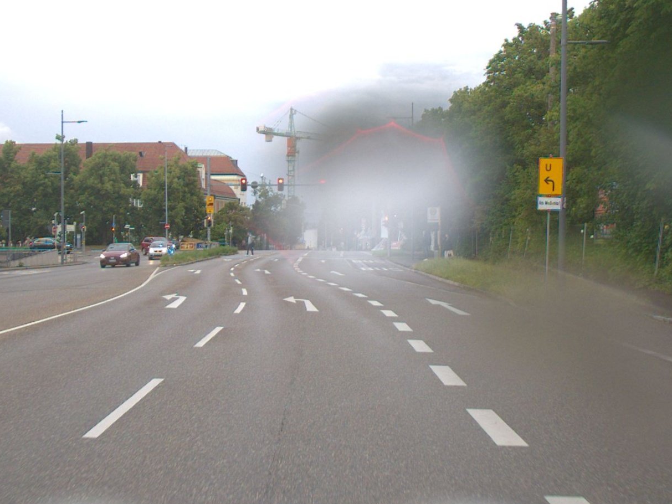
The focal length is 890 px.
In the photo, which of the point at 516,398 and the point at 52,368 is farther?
the point at 52,368

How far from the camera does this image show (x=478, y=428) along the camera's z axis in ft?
25.7

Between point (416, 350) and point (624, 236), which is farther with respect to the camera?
point (624, 236)

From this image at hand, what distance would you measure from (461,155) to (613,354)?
4274 centimetres

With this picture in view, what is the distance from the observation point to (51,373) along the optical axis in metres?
10.2

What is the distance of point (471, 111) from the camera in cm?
6253

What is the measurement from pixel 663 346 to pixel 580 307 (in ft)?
23.7

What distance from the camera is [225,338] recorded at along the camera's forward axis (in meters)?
14.2

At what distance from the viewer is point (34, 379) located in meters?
9.69

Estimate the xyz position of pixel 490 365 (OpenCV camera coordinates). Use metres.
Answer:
(1.99, 1.40, 11.70)

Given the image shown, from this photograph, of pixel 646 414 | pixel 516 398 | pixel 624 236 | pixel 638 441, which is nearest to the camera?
pixel 638 441

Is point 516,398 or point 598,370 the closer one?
point 516,398

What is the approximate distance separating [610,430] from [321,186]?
6709 cm

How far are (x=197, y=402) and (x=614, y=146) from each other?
70.2 ft

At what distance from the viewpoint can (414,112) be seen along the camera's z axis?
202 ft

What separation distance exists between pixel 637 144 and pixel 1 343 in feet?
61.3

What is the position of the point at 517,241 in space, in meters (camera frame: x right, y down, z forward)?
(9.55, -0.54, 47.75)

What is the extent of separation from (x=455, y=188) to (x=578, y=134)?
26.0 meters

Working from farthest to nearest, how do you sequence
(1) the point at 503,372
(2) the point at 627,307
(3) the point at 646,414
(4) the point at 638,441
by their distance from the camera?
(2) the point at 627,307 → (1) the point at 503,372 → (3) the point at 646,414 → (4) the point at 638,441

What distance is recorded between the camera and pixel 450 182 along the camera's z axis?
62.4m

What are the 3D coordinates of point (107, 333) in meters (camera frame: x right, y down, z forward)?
(-3.70, 1.26, 14.34)

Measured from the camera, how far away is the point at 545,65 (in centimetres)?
4911

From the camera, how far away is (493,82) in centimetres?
5067
